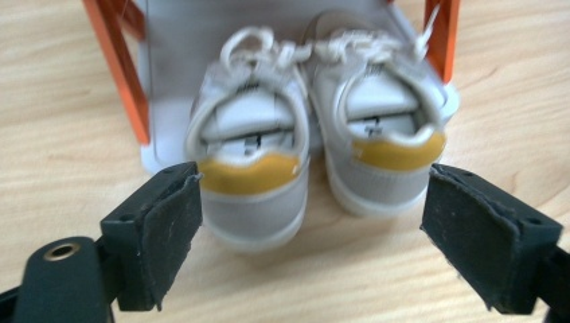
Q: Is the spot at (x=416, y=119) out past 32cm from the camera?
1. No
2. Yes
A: 1. No
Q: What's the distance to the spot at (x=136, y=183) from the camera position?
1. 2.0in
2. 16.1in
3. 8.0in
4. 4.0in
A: 3. 8.0in
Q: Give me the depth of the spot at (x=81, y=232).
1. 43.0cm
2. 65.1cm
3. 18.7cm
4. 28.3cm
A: 3. 18.7cm
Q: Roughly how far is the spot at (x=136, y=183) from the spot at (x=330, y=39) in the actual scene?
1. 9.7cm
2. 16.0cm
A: 2. 16.0cm
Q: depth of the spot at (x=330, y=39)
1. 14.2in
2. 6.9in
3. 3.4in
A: 2. 6.9in
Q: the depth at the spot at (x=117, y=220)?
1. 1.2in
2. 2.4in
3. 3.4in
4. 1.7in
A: 2. 2.4in
